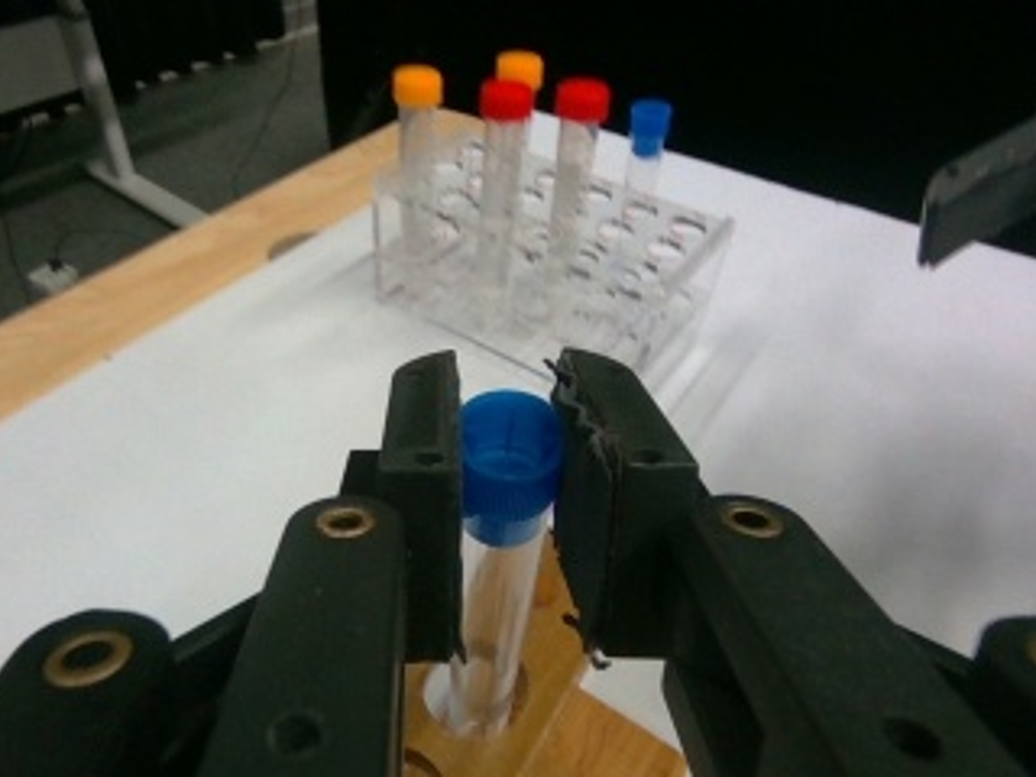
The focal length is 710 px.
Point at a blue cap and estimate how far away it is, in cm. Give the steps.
Location: (509, 425)
Edges: (511, 393), (511, 545)
Size in the image = 545 - 393 = 152 px
Actual size ≈ 2.0 cm
Distance = focal length × actual size / size in the image = 710 × 2.0 / 152 = 9.3 cm
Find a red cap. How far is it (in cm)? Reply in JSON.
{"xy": [503, 98], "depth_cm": 28.1}
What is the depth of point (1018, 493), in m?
0.299
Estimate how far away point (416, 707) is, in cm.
14.4
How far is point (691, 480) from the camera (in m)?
0.074
